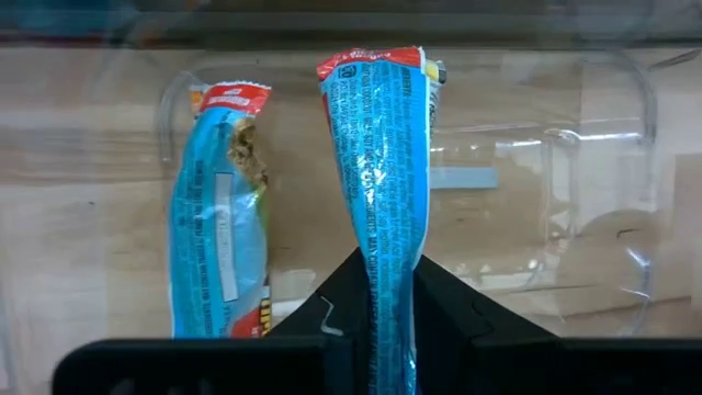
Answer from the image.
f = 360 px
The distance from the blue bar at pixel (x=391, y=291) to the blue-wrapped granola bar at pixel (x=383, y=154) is 0.034 m.
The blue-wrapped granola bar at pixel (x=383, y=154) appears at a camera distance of 0.088 m.
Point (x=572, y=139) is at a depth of 0.168 m.
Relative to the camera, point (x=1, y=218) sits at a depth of 0.140 m.
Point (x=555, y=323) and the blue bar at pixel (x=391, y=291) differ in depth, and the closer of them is the blue bar at pixel (x=391, y=291).
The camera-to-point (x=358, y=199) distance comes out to 0.088 m.
